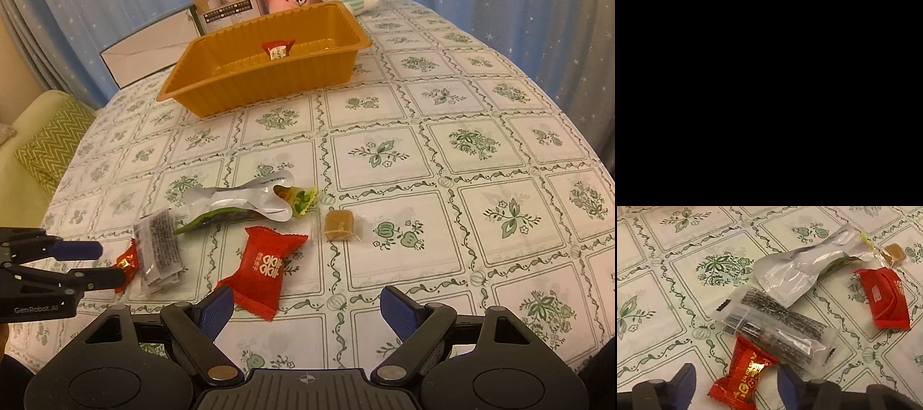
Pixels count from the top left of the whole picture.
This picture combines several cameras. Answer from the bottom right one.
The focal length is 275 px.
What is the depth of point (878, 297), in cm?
21.6
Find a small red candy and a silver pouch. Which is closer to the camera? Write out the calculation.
Small red candy: at (744, 383), depth ≈ 17.2 cm
Silver pouch: at (791, 273), depth ≈ 22.1 cm
Depths: 17.2 < 22.1
Closer to the camera: small red candy
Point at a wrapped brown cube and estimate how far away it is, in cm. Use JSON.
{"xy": [893, 252], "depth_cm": 25.0}
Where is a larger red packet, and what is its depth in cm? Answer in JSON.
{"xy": [886, 298], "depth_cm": 20.7}
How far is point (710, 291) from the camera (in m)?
0.23
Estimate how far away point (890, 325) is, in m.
0.20
